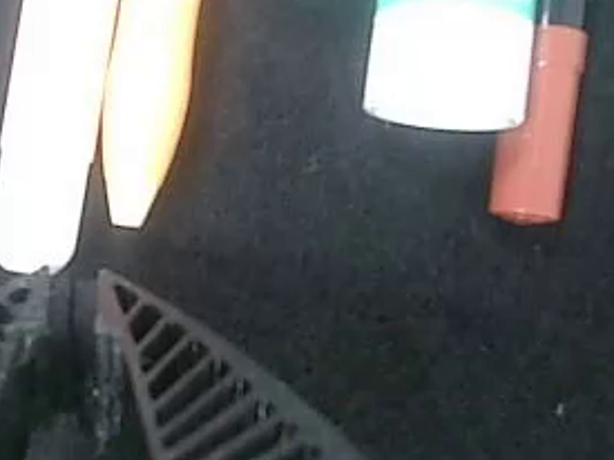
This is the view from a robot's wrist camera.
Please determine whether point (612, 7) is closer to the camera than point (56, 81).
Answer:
No.
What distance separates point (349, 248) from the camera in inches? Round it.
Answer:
6 in.
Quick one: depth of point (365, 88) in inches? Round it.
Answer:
6 in.
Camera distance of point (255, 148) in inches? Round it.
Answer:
6 in.
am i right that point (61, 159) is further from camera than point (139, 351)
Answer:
Yes.
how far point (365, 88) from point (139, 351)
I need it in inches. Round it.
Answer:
2 in.
